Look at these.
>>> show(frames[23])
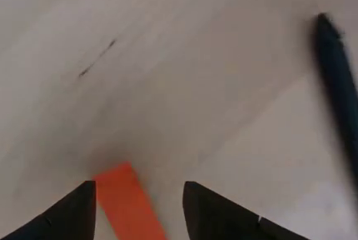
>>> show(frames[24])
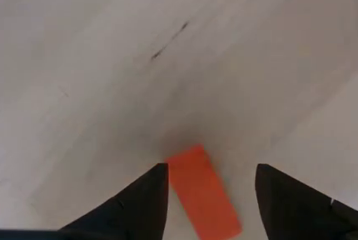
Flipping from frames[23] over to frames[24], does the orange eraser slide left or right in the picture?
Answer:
Right
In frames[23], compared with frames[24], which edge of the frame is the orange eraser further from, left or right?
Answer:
Right
